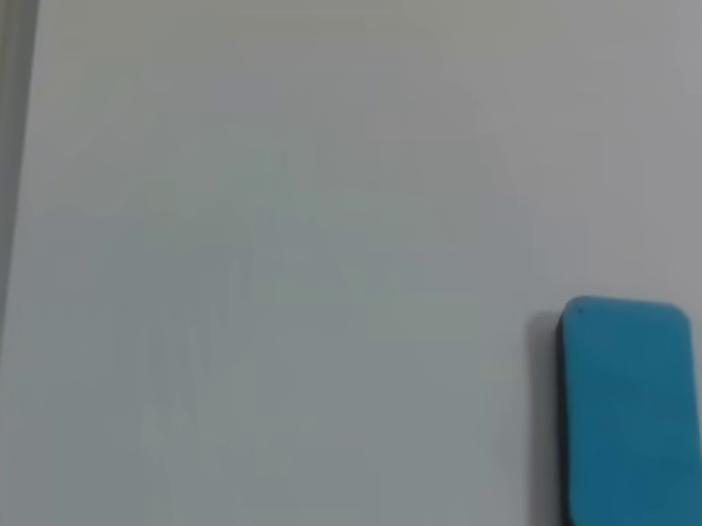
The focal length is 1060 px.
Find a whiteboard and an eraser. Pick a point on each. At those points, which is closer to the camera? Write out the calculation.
Whiteboard: pixel (274, 316), depth: about 46.0 cm
Eraser: pixel (633, 429), depth: about 41.1 cm
Depths: 41.1 < 46.0
Closer to the camera: eraser
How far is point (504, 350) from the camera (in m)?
0.449
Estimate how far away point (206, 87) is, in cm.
51.9
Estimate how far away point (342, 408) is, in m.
0.439
